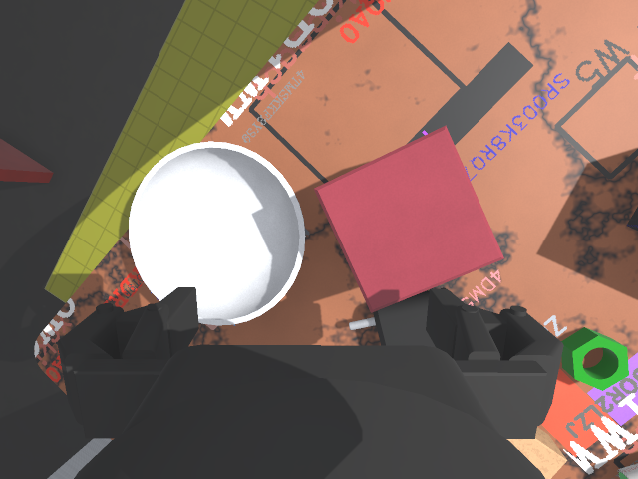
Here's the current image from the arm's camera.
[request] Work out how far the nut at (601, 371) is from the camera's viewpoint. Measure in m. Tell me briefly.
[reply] 0.206 metres or so.
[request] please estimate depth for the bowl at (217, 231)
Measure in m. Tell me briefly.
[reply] Looks like 0.229 metres.
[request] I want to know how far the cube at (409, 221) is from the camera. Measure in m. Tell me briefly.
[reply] The cube at (409, 221) sits about 0.160 metres away.
